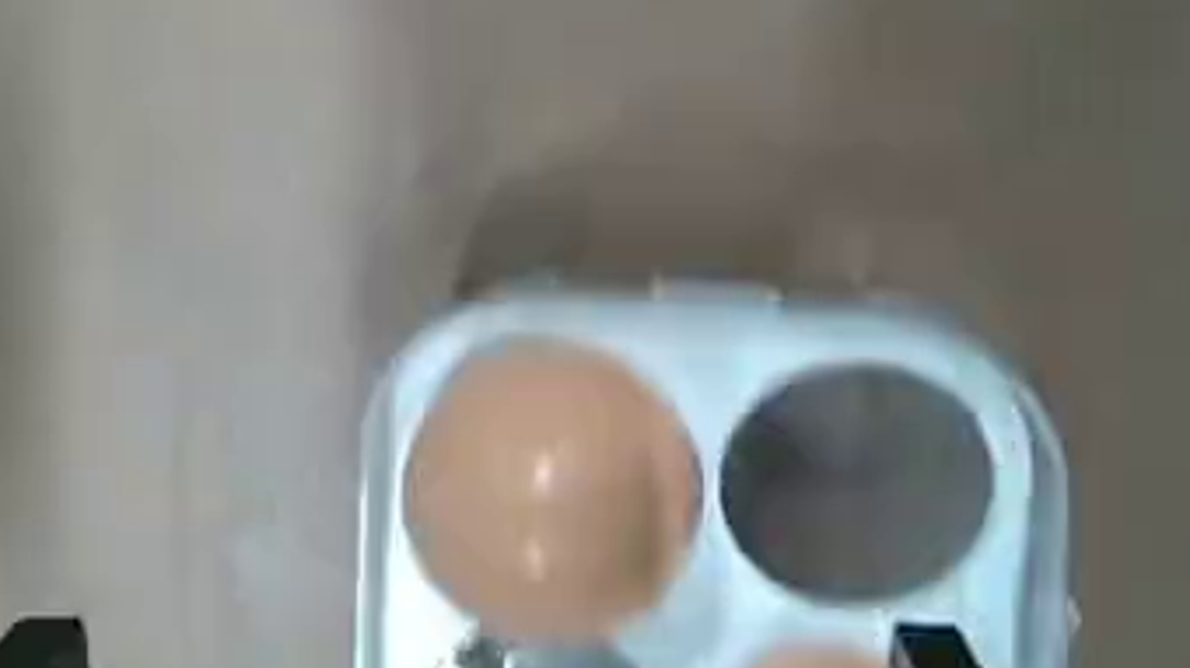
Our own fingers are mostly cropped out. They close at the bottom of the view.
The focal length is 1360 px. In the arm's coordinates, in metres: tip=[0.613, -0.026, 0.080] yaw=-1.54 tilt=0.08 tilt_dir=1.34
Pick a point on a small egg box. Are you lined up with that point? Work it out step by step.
Small egg box: at (887, 484)
Spot straight below the gripper: (529, 551)
Offset right in the picture ≈ 0.054 m
Offset up in the picture ≈ -0.001 m
Picture right, in the arm's axes = (cos(yaw), sin(yaw)) = (cos(-1.54), sin(-1.54)) = (0.031, -1.000)
Picture up, in the arm's axes = (-sin(yaw), cos(yaw)) = (1.000, 0.031)
Move = offset right × picture right + offset up × picture up = 0.054 × (0.031, -1.000) + (-0.001) × (1.000, 0.031) = (0.001, -0.054) m
Target = tip + move = (0.613, -0.026) + (0.001, -0.054) = (0.614, -0.080) m
Length of the move = √(0.001² + (-0.054)²) = 0.054 m
Lined up (within 0.02 m)? 0.054 ≥ 0.02, so no
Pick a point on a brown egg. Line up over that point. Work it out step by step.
Brown egg: at (551, 470)
Spot straight below the gripper: (529, 551)
Offset right in the picture ≈ 0.003 m
Offset up in the picture ≈ 0.011 m
Picture right, in the arm's axes = (cos(yaw), sin(yaw)) = (cos(-1.54), sin(-1.54)) = (0.031, -1.000)
Picture up, in the arm's axes = (-sin(yaw), cos(yaw)) = (1.000, 0.031)
Move = offset right × picture right + offset up × picture up = 0.003 × (0.031, -1.000) + 0.011 × (1.000, 0.031) = (0.011, -0.003) m
Target = tip + move = (0.613, -0.026) + (0.011, -0.003) = (0.624, -0.029) m
Length of the move = √(0.011² + (-0.003)²) = 0.011 m
Lined up already (within 0.02 m)? 0.011 < 0.02, so yes
